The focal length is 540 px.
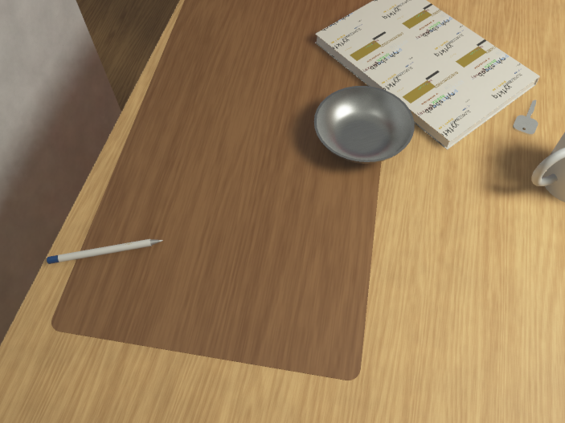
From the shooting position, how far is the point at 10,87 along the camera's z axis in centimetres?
92.0

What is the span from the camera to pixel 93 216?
2.038 feet

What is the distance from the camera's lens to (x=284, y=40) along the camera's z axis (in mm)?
767

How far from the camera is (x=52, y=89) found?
3.411 feet

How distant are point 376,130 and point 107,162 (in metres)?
0.335

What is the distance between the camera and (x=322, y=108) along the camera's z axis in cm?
66.4

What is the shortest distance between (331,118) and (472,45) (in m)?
0.231

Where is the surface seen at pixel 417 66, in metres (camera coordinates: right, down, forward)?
(0.178, -0.192, 0.712)

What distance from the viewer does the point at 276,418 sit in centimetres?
50.0

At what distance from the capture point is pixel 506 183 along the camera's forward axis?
2.072ft

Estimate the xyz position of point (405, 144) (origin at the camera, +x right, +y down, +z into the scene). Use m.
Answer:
(0.143, -0.077, 0.626)

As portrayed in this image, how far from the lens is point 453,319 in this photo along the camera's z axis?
54.6cm

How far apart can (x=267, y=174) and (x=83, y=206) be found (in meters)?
0.218

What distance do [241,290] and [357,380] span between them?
0.488ft

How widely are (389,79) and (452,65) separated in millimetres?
88

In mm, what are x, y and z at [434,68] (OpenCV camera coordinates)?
(200, -188, 709)

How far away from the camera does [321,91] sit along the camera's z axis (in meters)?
0.714

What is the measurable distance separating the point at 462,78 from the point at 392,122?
118mm
